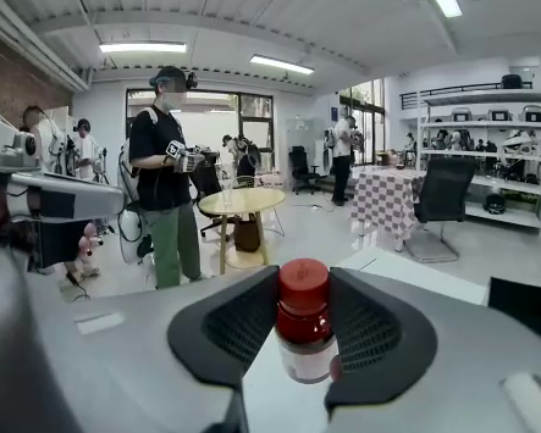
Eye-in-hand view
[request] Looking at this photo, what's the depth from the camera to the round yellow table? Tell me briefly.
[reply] That's 4.2 feet.
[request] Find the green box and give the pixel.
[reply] I'd need a view that shows the green box, and this one doesn't.
